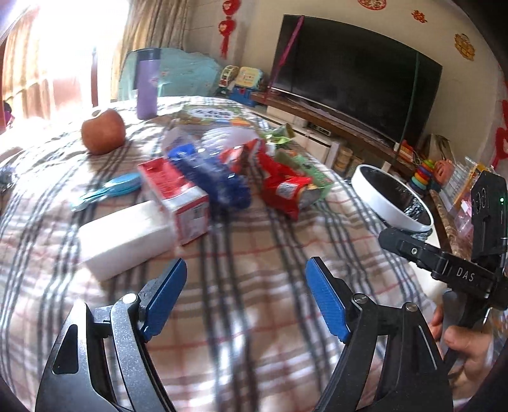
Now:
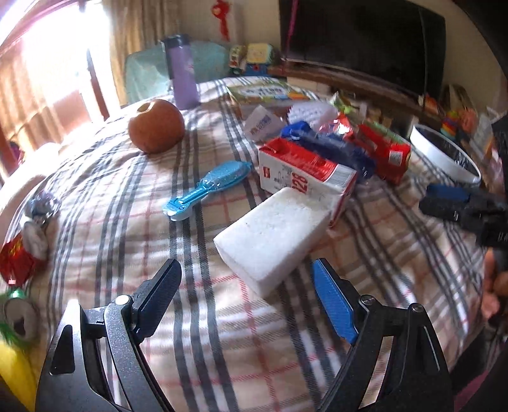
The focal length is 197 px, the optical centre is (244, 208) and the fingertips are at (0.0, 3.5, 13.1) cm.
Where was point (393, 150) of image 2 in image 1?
[288, 181]
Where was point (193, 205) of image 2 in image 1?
[90, 202]
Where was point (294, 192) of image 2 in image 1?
[153, 206]
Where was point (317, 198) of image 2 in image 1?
[164, 214]
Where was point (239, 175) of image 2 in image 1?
[131, 185]
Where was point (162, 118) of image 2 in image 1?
[104, 126]
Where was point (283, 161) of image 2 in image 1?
[149, 177]
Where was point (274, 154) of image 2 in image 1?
[147, 171]
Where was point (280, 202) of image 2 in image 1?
[136, 211]
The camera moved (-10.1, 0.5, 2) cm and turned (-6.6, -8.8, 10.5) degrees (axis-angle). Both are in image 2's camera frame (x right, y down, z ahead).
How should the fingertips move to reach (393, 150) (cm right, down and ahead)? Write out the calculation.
In image 1: (288, 181)
Lens distortion: too large to triangulate
Depth ≈ 16.9 cm
Right of the camera ≈ 17.0 cm
Down from the camera ≈ -6.7 cm
From the fingertips = (right, down, depth) - fingertips = (17.0, -6.7, 16.9) - (0.0, 3.5, 13.1) = (17.0, -10.2, 3.8) cm
Between the fingers? no
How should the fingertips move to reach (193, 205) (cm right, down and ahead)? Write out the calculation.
In image 1: (90, 202)
Lens distortion: too large to triangulate
Depth ≈ 17.8 cm
Right of the camera = (x - centre x) * depth / focal length = (193 - 244) * 17.8 / 197 = -4.6 cm
Down from the camera = (y - centre y) * depth / focal length = (205 - 208) * 17.8 / 197 = -0.3 cm
From the fingertips = (right, down, depth) - fingertips = (-4.6, -0.3, 17.8) - (0.0, 3.5, 13.1) = (-4.6, -3.8, 4.7) cm
Between the fingers? no
